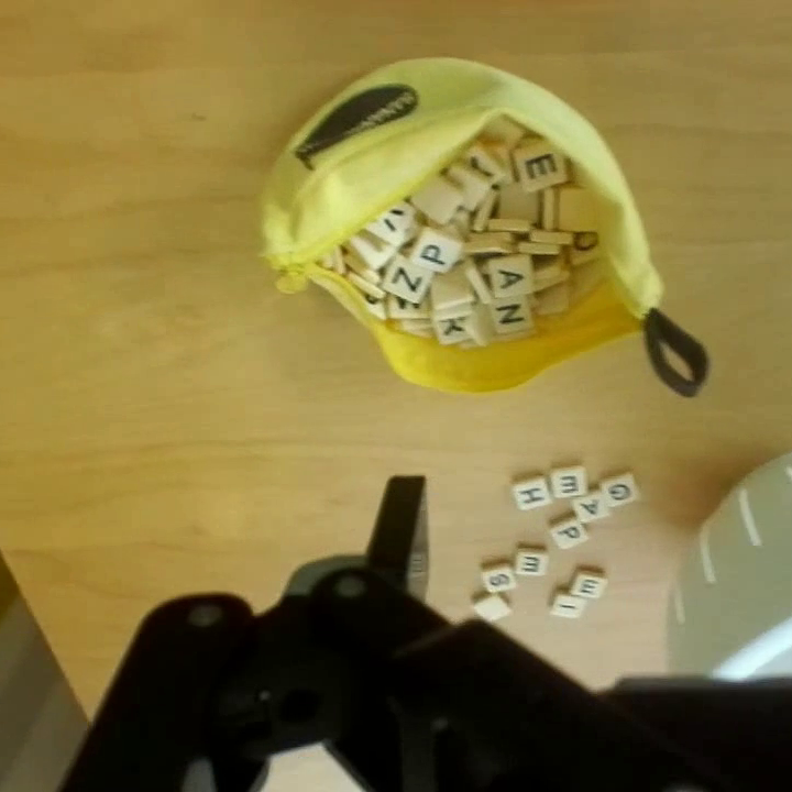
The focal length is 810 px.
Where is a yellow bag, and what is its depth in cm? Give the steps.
Pixel: (396, 128)
Edges: (263, 221), (643, 228)
Size in pixels = sqrt((643 - 263)^2 + (228 - 221)^2) = 380 px
Actual size ≈ 14.8 cm
Distance = focal length * actual size / size in pixels = 810 * 14.8 / 380 = 31.5 cm
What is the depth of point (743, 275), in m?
0.394
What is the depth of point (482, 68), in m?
0.324
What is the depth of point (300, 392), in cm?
42.0
